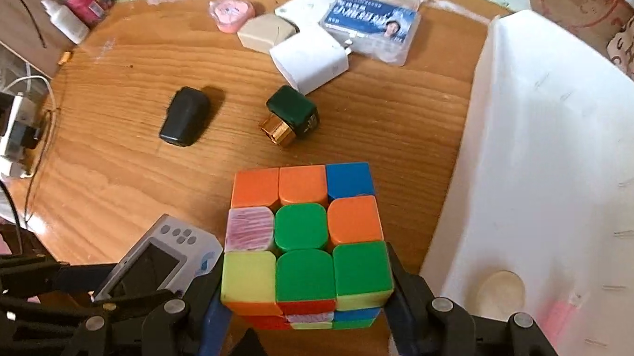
### Compute the depth of the round disc in camera coordinates. Answer in mm. Tell me briefly.
Maybe 189 millimeters.

### Compute the depth of the pink tape roll in camera coordinates. Answer in mm. Tell me briefly.
Maybe 297 millimeters.

### Compute the depth of the beige block in camera coordinates. Answer in mm. Tell me briefly.
Maybe 270 millimeters.

### Compute the depth of the colourful puzzle cube in camera coordinates. Answer in mm. Tell me briefly.
Maybe 93 millimeters.

